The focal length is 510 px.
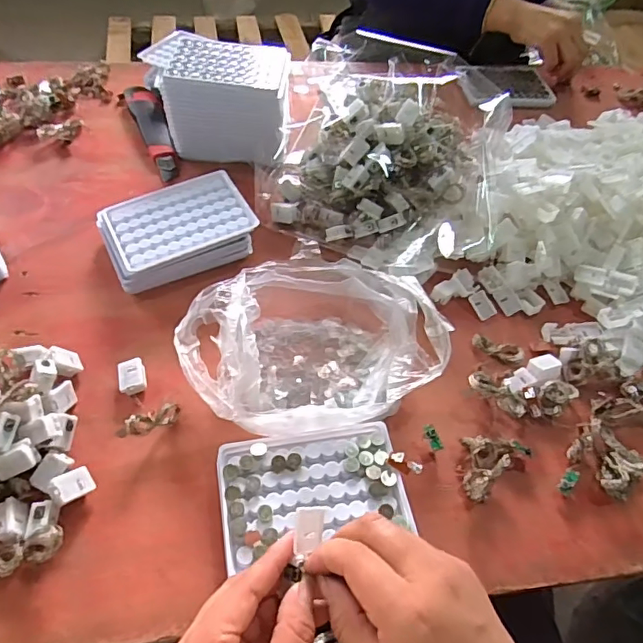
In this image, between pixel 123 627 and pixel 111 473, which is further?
pixel 111 473

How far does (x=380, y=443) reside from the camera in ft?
1.284

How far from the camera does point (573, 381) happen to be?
46.4 centimetres

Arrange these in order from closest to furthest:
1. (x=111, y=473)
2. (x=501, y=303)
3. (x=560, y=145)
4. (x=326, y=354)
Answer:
(x=111, y=473) → (x=326, y=354) → (x=501, y=303) → (x=560, y=145)

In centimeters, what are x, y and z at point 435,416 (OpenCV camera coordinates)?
(9.8, 8.2, 44.0)

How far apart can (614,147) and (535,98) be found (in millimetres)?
217

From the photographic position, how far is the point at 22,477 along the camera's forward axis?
36.2 cm

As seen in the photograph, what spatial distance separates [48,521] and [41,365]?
117 mm

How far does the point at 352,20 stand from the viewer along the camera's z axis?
3.442 feet

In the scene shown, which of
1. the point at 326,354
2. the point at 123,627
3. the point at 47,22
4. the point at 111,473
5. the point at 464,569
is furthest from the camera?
the point at 47,22

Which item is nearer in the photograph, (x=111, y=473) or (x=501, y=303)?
(x=111, y=473)

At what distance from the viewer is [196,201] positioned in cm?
51.4

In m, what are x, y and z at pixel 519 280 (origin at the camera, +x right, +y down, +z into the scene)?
(0.199, -0.041, 0.515)

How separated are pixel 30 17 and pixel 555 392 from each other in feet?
8.472

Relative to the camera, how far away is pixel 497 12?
0.734 metres

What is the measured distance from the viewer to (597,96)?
2.512 ft

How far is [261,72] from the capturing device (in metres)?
0.562

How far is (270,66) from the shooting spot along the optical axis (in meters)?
0.567

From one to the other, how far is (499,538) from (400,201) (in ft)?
1.091

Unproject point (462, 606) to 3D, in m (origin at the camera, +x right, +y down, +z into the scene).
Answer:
(0.071, 0.144, 0.259)

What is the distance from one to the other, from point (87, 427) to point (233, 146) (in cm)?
35.4

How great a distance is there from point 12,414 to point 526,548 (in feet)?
1.256

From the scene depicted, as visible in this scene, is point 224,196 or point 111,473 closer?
point 111,473
